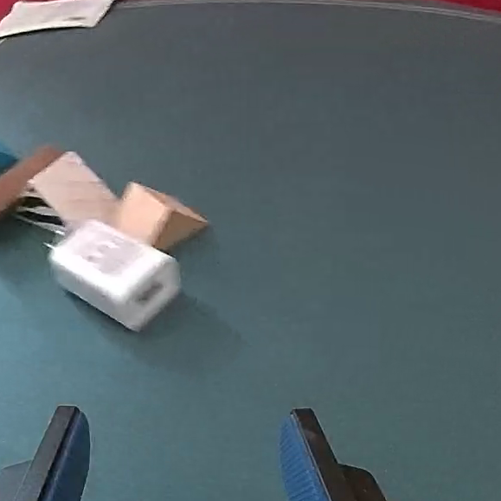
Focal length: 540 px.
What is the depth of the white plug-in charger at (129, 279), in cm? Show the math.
Actual span: about 5.0 cm
Opposite edges: (63, 239), (167, 303)
Span in the image = sqrt((167 - 63)^2 + (303 - 239)^2) = 122 px
Depth = focal length * actual span / span in the image = 540 * 5.0 / 122 = 22.1 cm
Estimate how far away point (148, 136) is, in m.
0.312
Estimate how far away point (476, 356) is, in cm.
17.3
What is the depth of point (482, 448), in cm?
14.7
